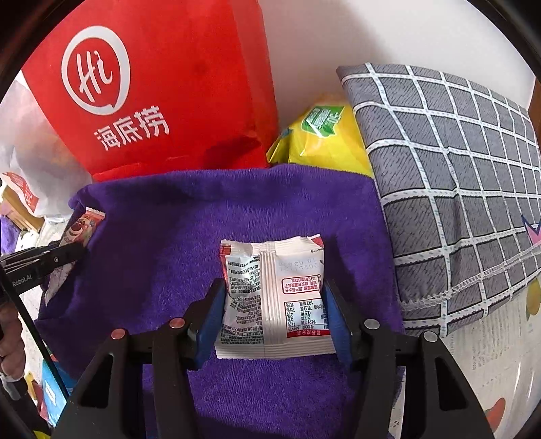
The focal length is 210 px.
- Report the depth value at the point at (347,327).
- 70 millimetres
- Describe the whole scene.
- Two black gripper fingers are on either side of a shiny white and brown packet over a purple container. Behind the container are a red bag with white lettering and a yellow packet with a green label. Grey fabric with a white pattern lies on the right, next to pale fabric with colourful shapes.
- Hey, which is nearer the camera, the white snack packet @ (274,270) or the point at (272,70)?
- the white snack packet @ (274,270)
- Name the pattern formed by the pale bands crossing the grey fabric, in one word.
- Checked
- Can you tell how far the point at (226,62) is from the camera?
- 95 millimetres
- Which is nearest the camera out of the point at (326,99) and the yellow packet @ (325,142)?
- the yellow packet @ (325,142)
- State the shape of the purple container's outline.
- Rectangular with rounded corners
